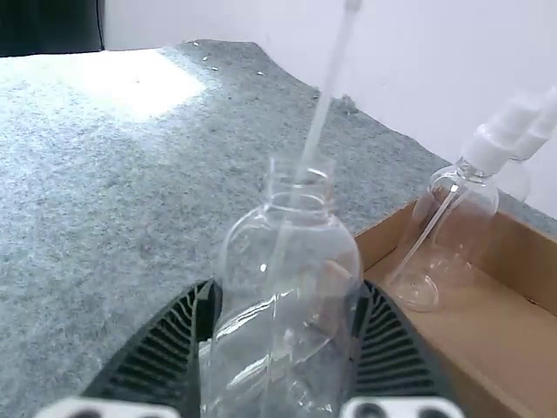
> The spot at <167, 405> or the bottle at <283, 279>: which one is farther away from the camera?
The bottle at <283, 279> is further.
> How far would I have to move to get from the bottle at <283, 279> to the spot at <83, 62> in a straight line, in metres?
It's about 0.511 metres.
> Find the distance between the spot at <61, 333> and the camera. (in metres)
About 0.210 metres from the camera.
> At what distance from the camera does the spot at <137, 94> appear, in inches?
About 18.2 inches.
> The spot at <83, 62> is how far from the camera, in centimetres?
I'd estimate 50.6 centimetres.
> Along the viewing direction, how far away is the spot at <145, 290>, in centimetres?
It's 24.1 centimetres away.
